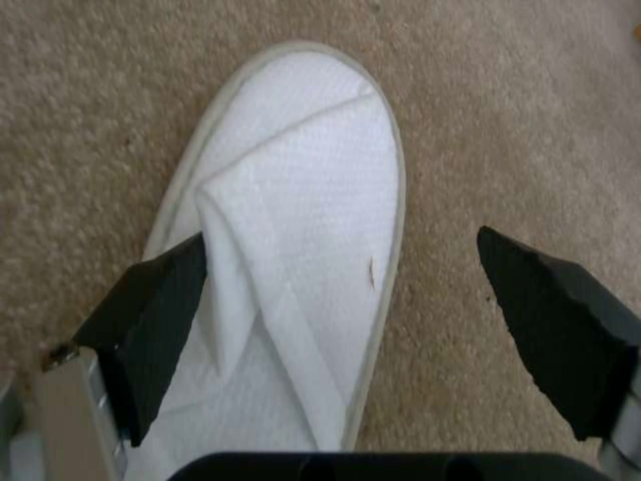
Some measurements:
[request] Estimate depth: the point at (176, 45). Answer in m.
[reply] 0.176
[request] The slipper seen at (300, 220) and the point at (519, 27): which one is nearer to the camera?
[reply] slipper seen at (300, 220)
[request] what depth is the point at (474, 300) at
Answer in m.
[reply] 0.200
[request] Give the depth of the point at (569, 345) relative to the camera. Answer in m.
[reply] 0.081
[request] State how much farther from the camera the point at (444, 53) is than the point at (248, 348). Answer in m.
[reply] 0.155
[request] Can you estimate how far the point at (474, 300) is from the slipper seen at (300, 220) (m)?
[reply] 0.123
